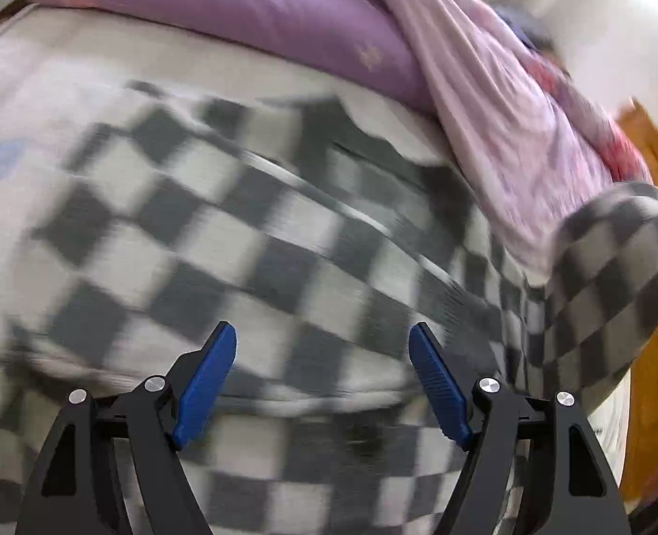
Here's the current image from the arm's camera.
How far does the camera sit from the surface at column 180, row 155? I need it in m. 0.195m
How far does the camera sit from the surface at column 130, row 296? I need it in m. 0.150m
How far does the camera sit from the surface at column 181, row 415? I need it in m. 0.066m
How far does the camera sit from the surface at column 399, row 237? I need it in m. 0.269m
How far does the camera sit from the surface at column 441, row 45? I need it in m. 0.296m
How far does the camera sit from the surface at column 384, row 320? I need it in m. 0.226m
